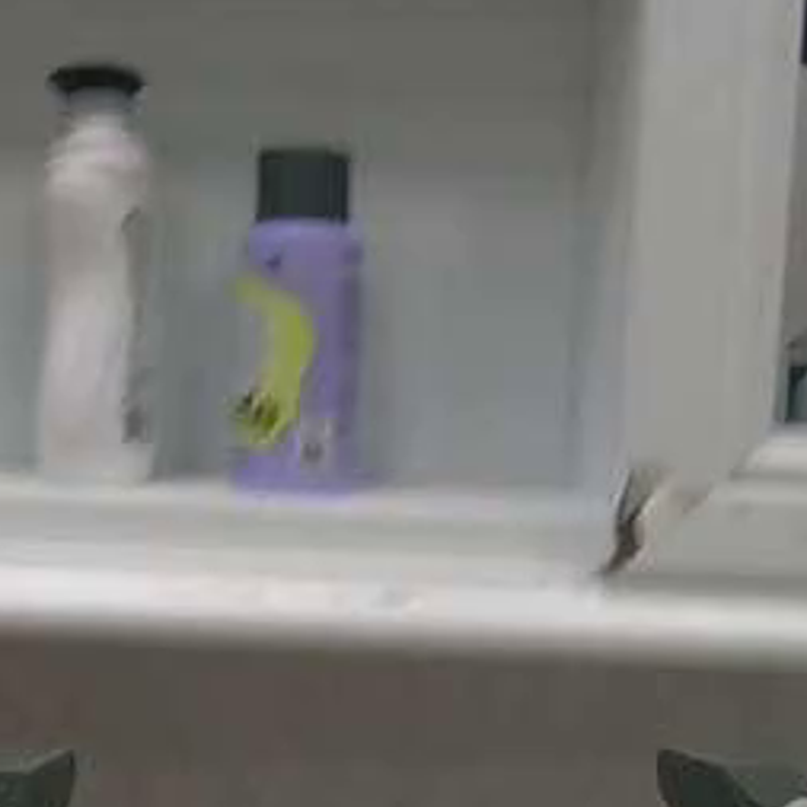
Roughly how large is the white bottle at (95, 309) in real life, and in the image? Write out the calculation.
Physical size: about 14.7 cm
Edges: (95, 65), (95, 483)
Size in the image = 483 - 65 = 418 px
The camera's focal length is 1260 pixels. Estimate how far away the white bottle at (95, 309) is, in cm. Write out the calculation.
Depth = focal length * physical size / size in the image = 1260 * 14.7 / 418 = 44.3 cm
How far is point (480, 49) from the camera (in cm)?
49.1
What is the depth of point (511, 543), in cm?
41.0
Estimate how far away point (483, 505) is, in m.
0.427
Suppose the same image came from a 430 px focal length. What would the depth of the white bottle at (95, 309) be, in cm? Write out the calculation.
Depth = focal length * physical size / size in the image = 430 * 14.7 / 418 = 15.1 cm
